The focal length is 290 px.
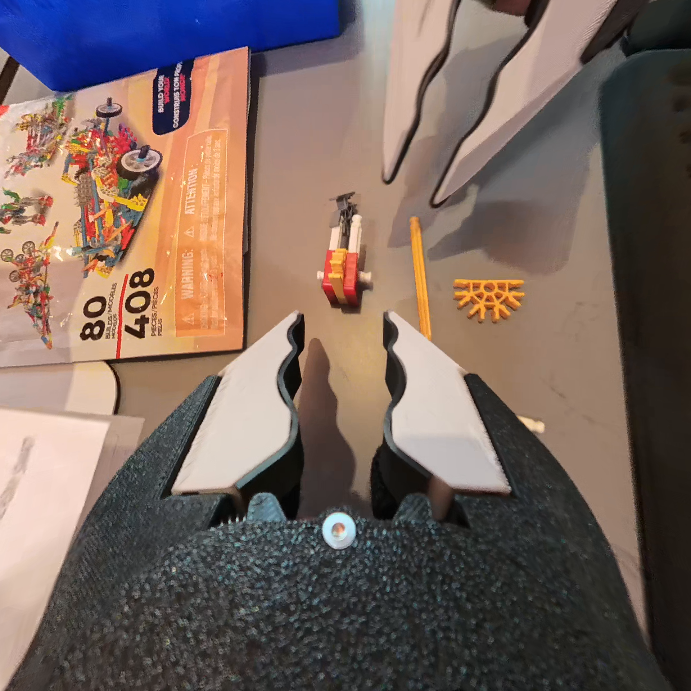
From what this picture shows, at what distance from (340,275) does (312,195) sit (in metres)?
0.086

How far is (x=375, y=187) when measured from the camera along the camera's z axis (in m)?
0.199

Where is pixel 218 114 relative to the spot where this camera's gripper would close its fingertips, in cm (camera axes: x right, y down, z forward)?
(-9.1, -15.0, 5.6)

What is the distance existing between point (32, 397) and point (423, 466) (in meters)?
0.260

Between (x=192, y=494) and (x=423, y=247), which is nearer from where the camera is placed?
(x=192, y=494)

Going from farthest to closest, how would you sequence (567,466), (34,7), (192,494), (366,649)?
(34,7) → (567,466) → (192,494) → (366,649)

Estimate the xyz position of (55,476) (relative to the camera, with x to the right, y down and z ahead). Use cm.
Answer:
(-11.1, 5.0, 11.1)

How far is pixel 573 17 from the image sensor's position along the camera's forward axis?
9.6cm

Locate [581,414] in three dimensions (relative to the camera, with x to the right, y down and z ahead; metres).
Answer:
(0.124, 0.036, 0.152)

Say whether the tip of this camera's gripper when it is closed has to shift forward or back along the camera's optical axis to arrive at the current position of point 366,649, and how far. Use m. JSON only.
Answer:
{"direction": "back", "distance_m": 0.113}

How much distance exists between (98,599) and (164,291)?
0.584 feet

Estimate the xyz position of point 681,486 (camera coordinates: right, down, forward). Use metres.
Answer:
(0.148, 0.062, 0.128)

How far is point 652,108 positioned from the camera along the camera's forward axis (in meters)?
0.164

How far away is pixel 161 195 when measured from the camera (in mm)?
205

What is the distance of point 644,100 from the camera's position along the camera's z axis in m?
0.167

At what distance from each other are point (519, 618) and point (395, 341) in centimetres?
8.2

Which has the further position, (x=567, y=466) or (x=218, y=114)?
(x=218, y=114)

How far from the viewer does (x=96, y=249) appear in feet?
0.696

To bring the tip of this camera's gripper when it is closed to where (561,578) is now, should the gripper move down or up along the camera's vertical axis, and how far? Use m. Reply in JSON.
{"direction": "down", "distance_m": 0.055}

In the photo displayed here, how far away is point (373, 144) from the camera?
207mm

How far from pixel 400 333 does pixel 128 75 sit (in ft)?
1.133

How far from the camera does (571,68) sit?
10.2 centimetres

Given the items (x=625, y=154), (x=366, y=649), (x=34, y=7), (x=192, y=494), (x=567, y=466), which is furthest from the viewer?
(x=34, y=7)

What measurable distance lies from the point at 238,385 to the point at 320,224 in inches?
5.73

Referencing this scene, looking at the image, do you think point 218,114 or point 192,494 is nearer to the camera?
point 192,494

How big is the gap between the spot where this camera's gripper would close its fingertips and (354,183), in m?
0.109

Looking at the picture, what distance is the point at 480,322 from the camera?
0.169 meters
